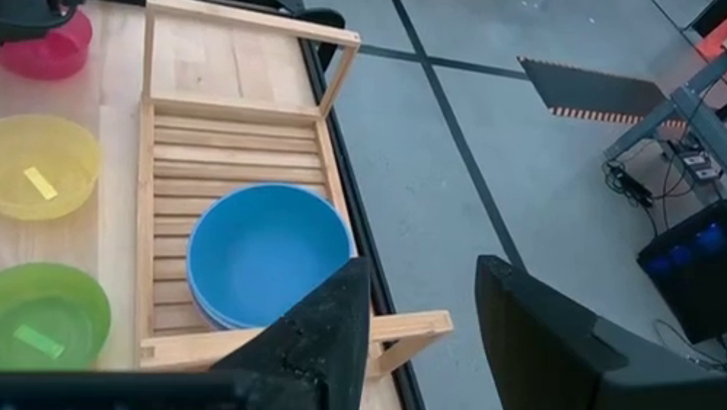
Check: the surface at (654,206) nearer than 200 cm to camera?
nope
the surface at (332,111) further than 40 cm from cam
yep
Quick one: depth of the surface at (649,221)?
248.8 cm
